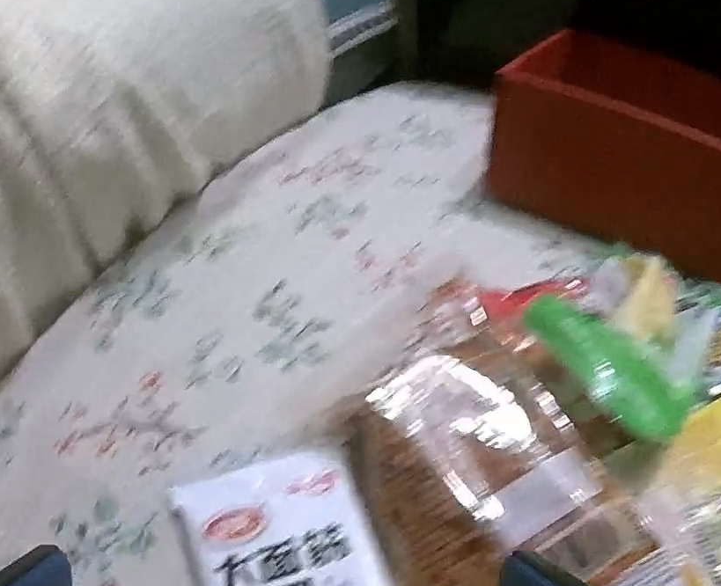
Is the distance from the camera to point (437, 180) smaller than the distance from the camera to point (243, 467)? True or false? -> false
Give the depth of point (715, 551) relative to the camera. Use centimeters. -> 17.9 centimeters
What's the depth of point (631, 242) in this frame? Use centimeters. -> 31.9 centimeters
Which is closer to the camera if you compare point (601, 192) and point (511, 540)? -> point (511, 540)
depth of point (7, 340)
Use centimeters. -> 24.8 centimeters
